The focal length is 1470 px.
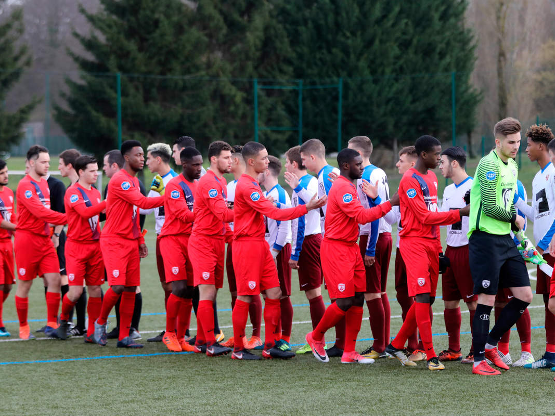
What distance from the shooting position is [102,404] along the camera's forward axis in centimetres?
1093

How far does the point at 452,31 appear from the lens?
6275 centimetres

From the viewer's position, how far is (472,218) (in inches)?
474

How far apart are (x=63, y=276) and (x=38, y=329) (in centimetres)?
69

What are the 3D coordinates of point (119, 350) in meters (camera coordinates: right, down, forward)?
(-1.60, 1.45, 14.90)

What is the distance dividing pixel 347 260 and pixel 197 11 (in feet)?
153

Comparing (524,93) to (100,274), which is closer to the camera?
(100,274)

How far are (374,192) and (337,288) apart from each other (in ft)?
2.99

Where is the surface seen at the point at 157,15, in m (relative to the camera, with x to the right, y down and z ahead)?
(-4.37, -7.05, 53.73)

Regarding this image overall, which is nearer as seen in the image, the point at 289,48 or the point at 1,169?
the point at 1,169

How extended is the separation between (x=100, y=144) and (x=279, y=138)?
703 cm

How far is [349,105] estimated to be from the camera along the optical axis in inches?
2109

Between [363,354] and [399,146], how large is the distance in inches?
1779

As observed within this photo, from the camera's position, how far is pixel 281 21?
198 feet

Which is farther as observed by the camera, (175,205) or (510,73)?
(510,73)

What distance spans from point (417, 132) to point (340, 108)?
31.6 feet

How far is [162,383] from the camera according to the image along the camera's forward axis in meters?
12.2

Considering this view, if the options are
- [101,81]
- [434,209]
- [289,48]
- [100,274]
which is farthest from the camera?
[289,48]

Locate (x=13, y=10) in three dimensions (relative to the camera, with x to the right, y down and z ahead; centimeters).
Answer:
(-1035, -775, 5760)

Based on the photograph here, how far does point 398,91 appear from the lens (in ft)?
182

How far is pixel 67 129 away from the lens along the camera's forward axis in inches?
2009

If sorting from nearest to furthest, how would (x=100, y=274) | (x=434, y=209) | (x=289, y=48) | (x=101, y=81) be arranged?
(x=434, y=209), (x=100, y=274), (x=101, y=81), (x=289, y=48)

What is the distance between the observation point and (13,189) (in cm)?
4539
